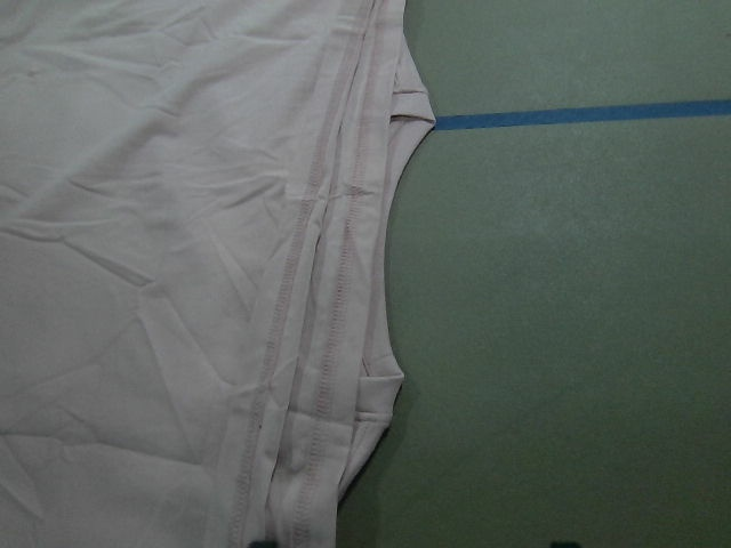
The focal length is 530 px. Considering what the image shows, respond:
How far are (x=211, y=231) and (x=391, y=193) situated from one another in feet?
0.349

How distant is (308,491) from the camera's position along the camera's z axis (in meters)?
0.240

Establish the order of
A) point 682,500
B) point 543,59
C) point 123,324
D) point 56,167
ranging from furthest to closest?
1. point 56,167
2. point 543,59
3. point 123,324
4. point 682,500

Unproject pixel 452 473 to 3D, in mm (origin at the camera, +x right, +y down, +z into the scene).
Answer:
(38, 90, 235)

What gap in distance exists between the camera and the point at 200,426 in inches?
10.30

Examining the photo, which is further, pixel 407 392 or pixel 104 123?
pixel 104 123

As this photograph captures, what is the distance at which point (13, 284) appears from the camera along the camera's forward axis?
314mm

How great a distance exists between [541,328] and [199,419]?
0.174 m

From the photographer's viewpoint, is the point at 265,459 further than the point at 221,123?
No

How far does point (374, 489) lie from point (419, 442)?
0.029 meters

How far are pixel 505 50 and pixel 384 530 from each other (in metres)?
0.279

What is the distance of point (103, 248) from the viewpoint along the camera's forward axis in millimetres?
315

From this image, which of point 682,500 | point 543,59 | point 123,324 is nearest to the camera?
point 682,500

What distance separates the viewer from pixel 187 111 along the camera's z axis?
34.7cm

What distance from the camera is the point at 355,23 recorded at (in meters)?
0.356

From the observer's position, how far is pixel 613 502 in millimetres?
220

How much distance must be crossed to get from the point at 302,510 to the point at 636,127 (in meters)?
0.264

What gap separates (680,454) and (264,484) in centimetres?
18.3

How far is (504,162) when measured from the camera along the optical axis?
0.295m

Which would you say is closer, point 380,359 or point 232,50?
point 380,359

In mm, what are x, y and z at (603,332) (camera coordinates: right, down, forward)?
(112, 29, 249)

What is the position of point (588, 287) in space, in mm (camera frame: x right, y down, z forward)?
(109, 7, 259)

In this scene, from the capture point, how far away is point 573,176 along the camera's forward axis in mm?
285
